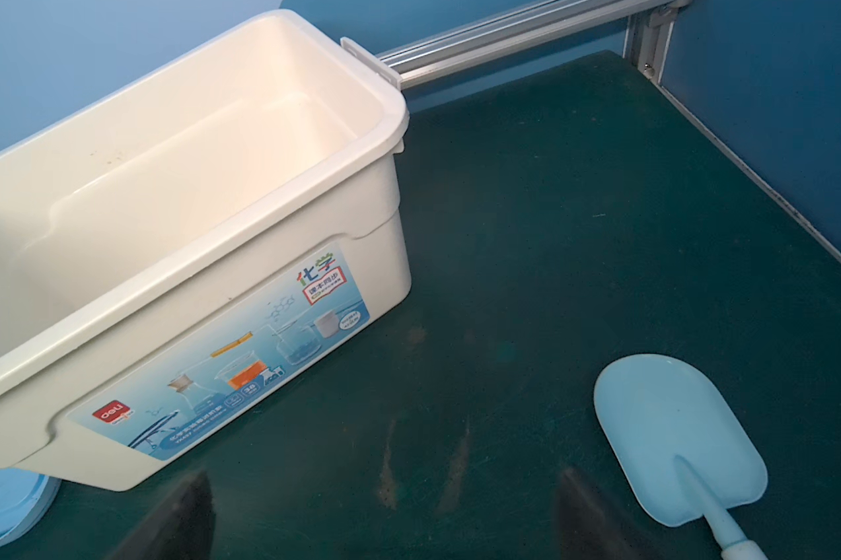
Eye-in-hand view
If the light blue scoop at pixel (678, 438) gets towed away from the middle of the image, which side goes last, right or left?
left
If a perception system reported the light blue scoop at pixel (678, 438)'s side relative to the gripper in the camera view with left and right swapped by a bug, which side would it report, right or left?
left
